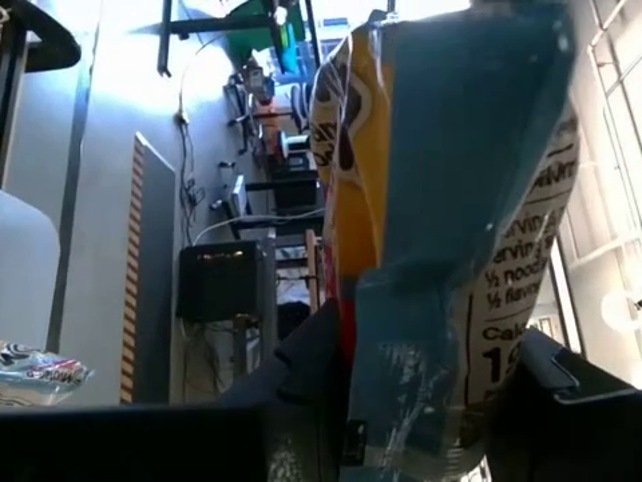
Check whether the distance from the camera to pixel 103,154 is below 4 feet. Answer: Nope.
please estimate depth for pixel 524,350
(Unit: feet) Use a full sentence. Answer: In this image, the depth of pixel 524,350 is roughly 0.2 feet.
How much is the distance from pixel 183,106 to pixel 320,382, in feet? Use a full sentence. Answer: A straight line from pixel 183,106 to pixel 320,382 would be 10.9 feet long.
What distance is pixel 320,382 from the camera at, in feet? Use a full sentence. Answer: Pixel 320,382 has a depth from the camera of 0.2 feet.
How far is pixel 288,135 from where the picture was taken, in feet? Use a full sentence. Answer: Pixel 288,135 lies at roughly 16.7 feet from the camera.
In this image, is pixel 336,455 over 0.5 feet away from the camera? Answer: Nope.
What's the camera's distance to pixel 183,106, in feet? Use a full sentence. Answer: The range from the camera to pixel 183,106 is 10.2 feet.
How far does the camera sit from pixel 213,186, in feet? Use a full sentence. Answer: Pixel 213,186 lies at roughly 11.7 feet from the camera.
